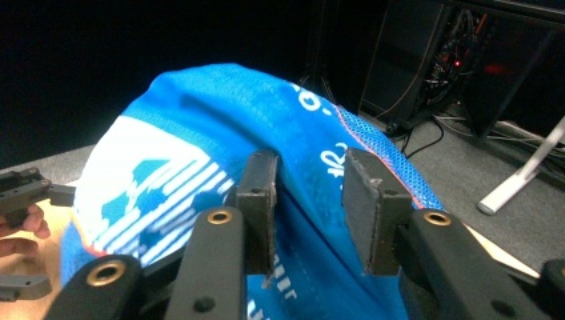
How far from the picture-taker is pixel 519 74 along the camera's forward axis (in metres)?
1.232

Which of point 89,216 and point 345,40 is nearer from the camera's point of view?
point 89,216

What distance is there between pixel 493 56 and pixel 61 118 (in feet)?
6.583

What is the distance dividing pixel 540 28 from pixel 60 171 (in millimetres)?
2061

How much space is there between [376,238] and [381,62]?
142.4 cm

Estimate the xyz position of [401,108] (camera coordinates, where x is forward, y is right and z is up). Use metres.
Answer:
(1.514, 0.627, 0.267)

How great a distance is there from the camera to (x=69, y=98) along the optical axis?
1.071 meters

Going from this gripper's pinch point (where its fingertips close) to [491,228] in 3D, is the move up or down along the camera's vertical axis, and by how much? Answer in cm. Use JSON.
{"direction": "down", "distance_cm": 28.4}

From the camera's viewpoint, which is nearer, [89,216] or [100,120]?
[89,216]

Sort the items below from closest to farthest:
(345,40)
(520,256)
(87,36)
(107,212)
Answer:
(107,212) < (87,36) < (520,256) < (345,40)

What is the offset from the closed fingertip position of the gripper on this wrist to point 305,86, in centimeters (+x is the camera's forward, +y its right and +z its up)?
(146.7, 12.1, 40.8)

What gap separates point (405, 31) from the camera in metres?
1.206

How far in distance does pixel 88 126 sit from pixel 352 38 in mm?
1209

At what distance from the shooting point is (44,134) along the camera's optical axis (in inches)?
43.48

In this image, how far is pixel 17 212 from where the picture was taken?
0.936ft

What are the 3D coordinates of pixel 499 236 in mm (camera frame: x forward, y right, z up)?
(1182, 893, -317)

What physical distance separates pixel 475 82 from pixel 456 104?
29.4cm

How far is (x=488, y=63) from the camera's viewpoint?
59.87 inches

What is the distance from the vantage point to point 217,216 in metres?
0.075

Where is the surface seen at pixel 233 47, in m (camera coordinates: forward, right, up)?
(1.282, -0.213, 0.498)

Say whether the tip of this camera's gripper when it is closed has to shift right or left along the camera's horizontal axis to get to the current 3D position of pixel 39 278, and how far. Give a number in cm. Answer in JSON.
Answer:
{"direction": "left", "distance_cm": 20.4}

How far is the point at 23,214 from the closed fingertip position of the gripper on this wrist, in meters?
0.329

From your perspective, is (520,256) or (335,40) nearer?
(520,256)

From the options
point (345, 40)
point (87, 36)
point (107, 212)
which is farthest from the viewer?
point (345, 40)

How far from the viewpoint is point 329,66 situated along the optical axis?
1.521 metres

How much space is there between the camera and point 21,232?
36.8cm

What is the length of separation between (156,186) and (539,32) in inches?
62.14
